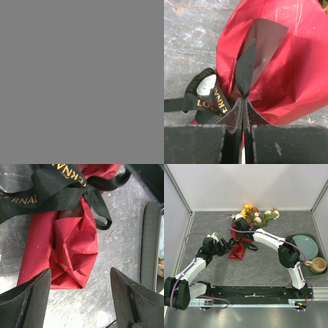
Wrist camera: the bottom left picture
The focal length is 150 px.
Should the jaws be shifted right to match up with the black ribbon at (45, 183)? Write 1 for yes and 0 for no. 0
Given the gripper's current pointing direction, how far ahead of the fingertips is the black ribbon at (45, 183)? 0.063 metres from the fingertips.
